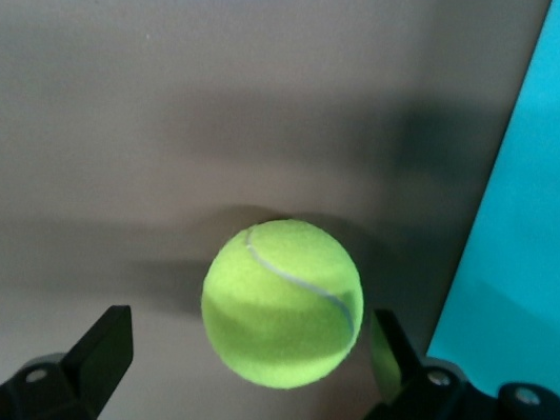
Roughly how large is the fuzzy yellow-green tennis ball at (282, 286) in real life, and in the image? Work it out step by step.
Actual span ~ 6.4 cm
Edge pixels: (282, 220), (282, 387)
Span in pixels = 387 - 220 = 167 px
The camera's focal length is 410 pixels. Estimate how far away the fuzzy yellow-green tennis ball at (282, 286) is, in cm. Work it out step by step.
Distance from the camera = focal length * actual span / span in pixels = 410 * 6.4 / 167 = 15.7 cm
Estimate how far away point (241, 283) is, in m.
0.150
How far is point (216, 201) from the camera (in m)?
0.187
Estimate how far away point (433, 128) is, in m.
0.187
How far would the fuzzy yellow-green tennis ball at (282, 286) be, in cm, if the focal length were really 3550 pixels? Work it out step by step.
Distance from the camera = focal length * actual span / span in pixels = 3550 * 6.4 / 167 = 136.0 cm
